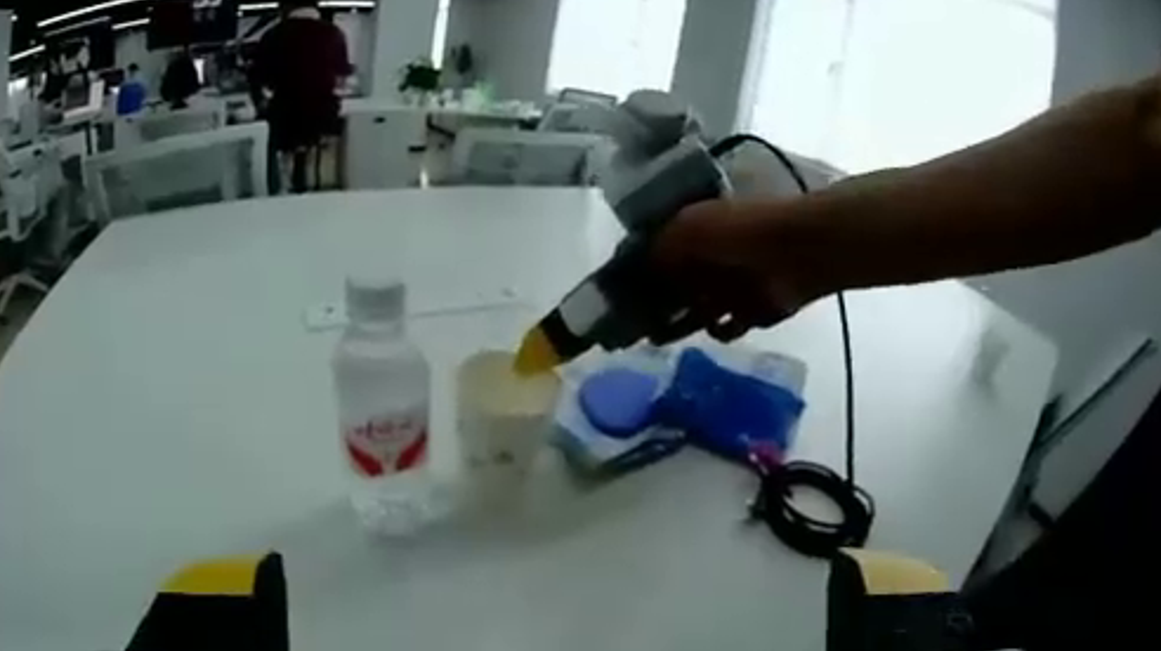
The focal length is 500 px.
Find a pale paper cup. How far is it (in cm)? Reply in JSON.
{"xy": [501, 418], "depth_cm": 31.0}
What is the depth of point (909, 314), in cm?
74.5
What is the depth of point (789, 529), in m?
0.33
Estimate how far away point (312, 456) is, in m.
0.34
